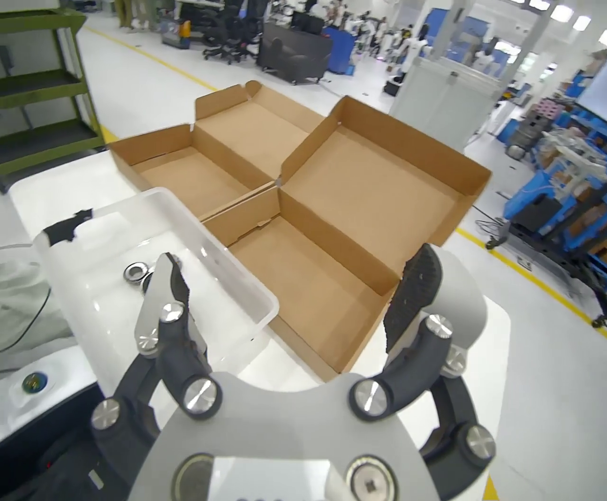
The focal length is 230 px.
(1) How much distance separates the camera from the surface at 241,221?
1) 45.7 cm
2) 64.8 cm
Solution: 1
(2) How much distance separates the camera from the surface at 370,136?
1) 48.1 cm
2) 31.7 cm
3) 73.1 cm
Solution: 1
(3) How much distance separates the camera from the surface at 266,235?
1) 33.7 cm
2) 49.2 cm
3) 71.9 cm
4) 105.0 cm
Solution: 2
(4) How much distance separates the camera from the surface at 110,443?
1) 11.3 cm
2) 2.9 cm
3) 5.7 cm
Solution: 3
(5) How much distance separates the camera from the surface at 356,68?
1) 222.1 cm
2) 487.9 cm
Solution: 2
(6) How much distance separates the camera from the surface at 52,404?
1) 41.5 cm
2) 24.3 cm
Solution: 1
